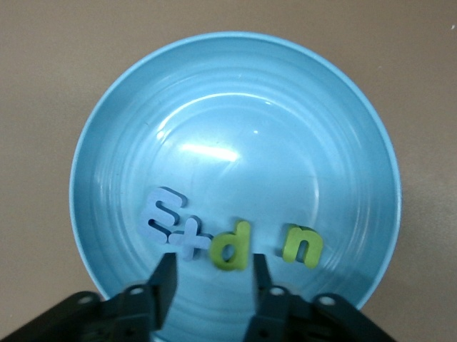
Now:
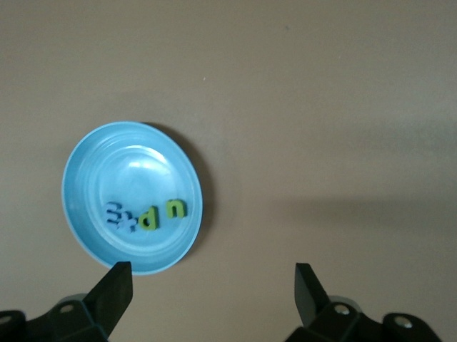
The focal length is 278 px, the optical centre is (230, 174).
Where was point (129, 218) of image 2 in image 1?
[197, 232]
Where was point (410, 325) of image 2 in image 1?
on the gripper
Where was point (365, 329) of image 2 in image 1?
on the gripper
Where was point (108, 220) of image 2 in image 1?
[151, 221]
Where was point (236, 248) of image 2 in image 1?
out of view
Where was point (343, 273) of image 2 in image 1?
out of view
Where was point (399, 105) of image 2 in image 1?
out of view
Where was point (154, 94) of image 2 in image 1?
[338, 20]
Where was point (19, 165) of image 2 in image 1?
out of view
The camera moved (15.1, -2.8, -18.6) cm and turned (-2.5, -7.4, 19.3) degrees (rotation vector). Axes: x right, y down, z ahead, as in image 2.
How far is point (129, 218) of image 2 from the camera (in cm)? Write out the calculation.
In image 1: (197, 232)
Lens distortion: small
Corrected for the turn = (197, 232) rotated by (2.5, 7.4, -19.3) degrees = (251, 221)
Shift in x = 251 − 129 = 122 px
Pixels from centre = 251 − 230 = 21 px
Depth = (focal length × move right − pixels from centre × move ahead) ÷ shift = (278 × 15.1 − 21 × (-18.6)) ÷ 122 = (4197.8 − (-390.6)) ÷ 122 = 4588.4 ÷ 122 = 37.6 cm
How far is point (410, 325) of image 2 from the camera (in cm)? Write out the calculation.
In image 1: it moves with the camera, so can't triangulate
Estimated depth ≈ 9.2 cm
